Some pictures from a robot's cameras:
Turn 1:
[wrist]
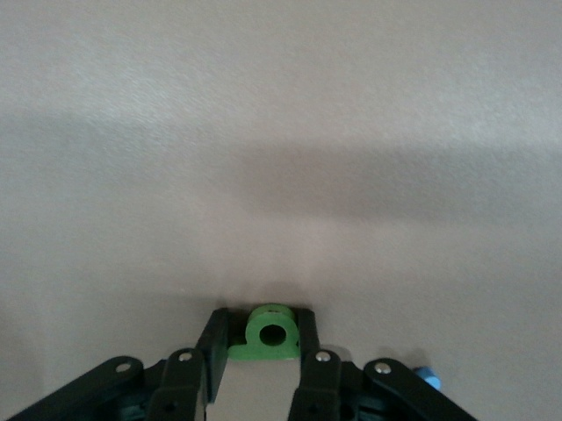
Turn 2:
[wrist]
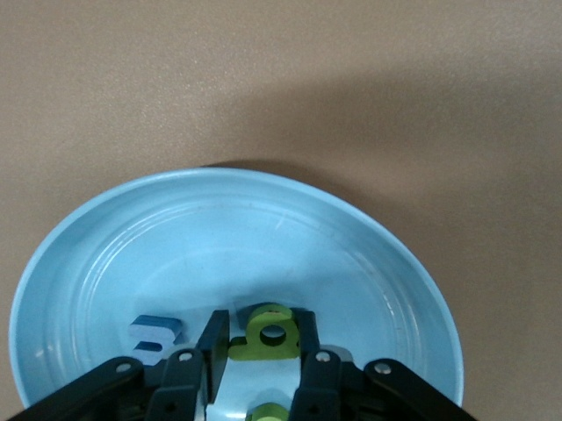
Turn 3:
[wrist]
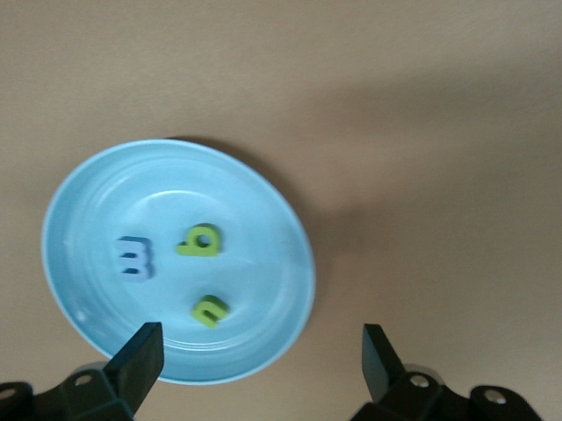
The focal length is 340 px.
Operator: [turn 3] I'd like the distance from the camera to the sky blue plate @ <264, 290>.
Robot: 27 cm, roughly.
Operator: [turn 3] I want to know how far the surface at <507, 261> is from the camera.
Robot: Estimated at 25 cm.
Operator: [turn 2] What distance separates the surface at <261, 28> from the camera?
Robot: I'd estimate 13 cm.
